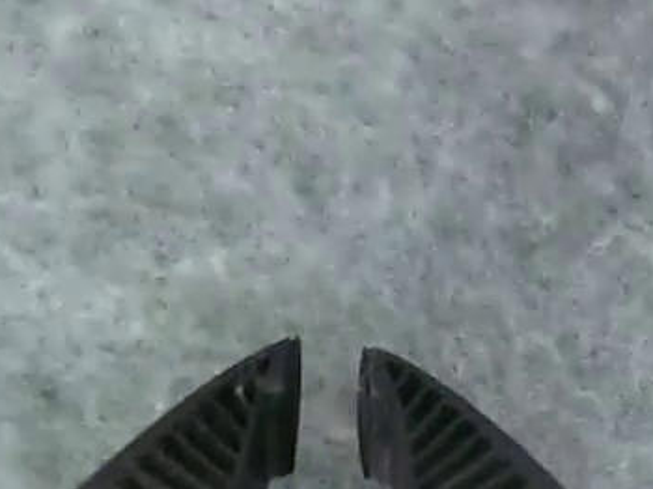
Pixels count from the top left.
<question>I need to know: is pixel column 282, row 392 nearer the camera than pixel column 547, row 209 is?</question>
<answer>yes</answer>
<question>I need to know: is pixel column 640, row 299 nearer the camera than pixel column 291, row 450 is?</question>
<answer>no</answer>
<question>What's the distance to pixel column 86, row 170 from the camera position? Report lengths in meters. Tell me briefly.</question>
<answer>0.132 metres.</answer>
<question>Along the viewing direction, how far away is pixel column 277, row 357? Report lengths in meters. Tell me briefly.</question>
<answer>Around 0.125 metres.</answer>
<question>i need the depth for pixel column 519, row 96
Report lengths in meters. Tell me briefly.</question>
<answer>Around 0.140 metres.</answer>
